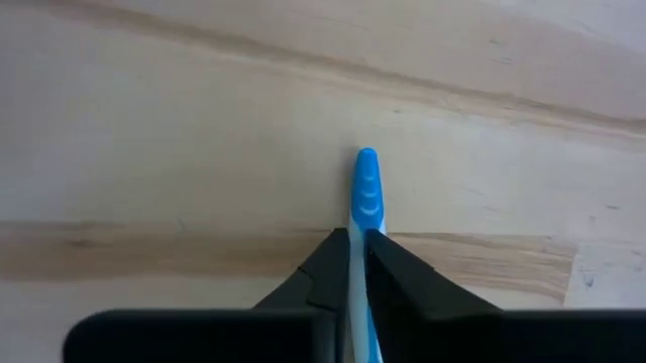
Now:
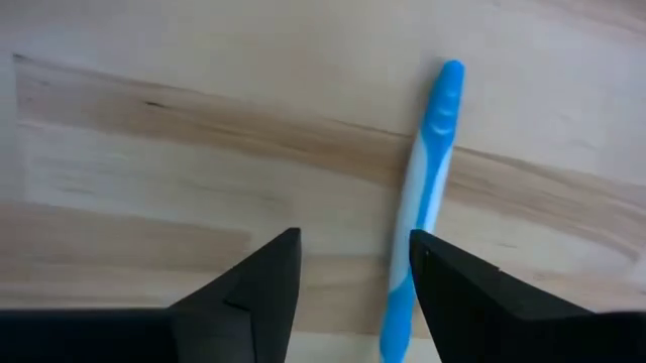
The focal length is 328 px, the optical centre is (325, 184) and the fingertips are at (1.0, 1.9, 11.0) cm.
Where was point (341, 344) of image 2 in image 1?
out of view
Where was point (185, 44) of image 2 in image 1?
[109, 179]
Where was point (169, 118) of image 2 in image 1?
[97, 254]
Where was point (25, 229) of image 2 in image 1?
out of view
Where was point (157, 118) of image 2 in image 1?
[83, 256]
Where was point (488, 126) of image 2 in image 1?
[411, 209]
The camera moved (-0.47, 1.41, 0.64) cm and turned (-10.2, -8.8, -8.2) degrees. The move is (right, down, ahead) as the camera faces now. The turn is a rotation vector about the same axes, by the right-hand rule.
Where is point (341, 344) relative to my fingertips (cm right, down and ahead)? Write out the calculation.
Same point in image 1: out of view, so can't triangulate
Depth by eye ≈ 14.5 cm
Right of the camera = (x − centre x) × depth ÷ focal length = (341 − 325) × 14.5 ÷ 328 = 0.7 cm
Down from the camera = (y − centre y) × depth ÷ focal length = (344 − 184) × 14.5 ÷ 328 = 7.1 cm
From the fingertips = (right, down, depth) − fingertips = (0.7, 7.1, 14.5) − (1.0, 1.9, 11.0) = (-0.3, 5.2, 3.5) cm
Between the fingers? no
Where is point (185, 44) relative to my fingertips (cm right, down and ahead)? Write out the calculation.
Same point in image 1: (109, 179)
Lens distortion: small
Without the rotation = (109, 179) rotated by (10.2, 8.8, 8.2) degrees = (177, 97)
Disparity in y = 97 − 44 = 53 px
Pixels from centre = 97 − 184 = -87 px
Depth = (focal length × move down − pixels from centre × move ahead) ÷ disparity = (328 × 1.41 − (-87) × 0.64) ÷ 53 = (462.48 − (-55.68)) ÷ 53 = 518.16 ÷ 53 = 9.8 cm
Right of the camera = (x − centre x) × depth ÷ focal length = (185 − 325) × 9.8 ÷ 328 = -4.2 cm
Down from the camera = (y − centre y) × depth ÷ focal length = (44 − 184) × 9.8 ÷ 328 = -4.2 cm
From the fingertips = (right, down, depth) − fingertips = (-4.2, -4.2, 9.8) − (1.0, 1.9, 11.0) = (-5.2, -6.1, -1.2) cm
Between the fingers? no
